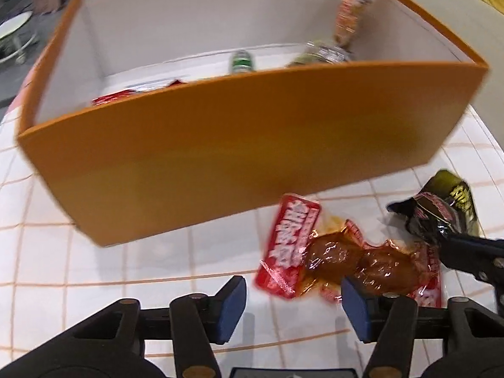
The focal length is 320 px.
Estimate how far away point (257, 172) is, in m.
0.188
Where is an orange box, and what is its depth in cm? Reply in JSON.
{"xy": [228, 144], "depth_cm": 15.8}
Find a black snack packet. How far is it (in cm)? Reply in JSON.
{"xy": [441, 208], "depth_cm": 17.4}
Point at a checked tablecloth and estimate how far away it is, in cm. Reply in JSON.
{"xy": [80, 263], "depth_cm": 18.3}
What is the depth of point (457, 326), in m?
0.074
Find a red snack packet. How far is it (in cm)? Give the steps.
Pixel: (292, 246)
Endpoints: (274, 295), (306, 199)
Span in pixels = sqrt((306 - 274)**2 + (295 - 199)**2) = 101 px
True span ~ 6.6 cm
Distance = focal length * true span / span in pixels = 320 * 6.6 / 101 = 20.9 cm
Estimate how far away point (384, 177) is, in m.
0.259
